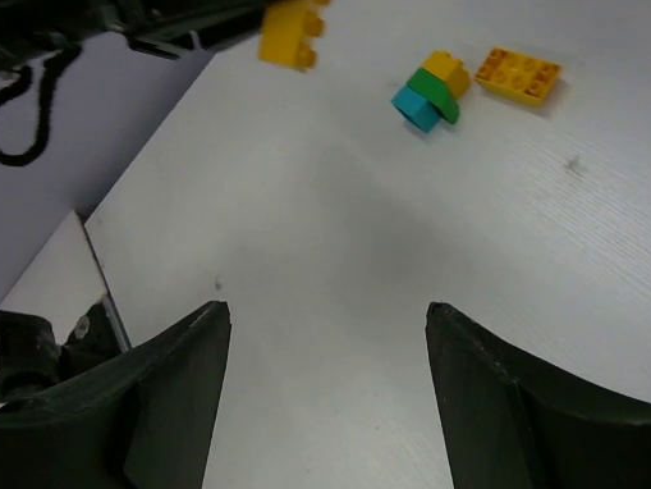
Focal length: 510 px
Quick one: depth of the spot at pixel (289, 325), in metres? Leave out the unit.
0.468
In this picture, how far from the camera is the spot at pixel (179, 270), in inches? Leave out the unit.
22.8
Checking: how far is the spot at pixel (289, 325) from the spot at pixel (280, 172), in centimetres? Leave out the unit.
16.8
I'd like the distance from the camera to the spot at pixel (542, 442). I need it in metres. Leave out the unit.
0.068
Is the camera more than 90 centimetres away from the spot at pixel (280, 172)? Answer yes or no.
no
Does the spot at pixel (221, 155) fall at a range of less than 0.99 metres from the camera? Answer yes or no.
yes
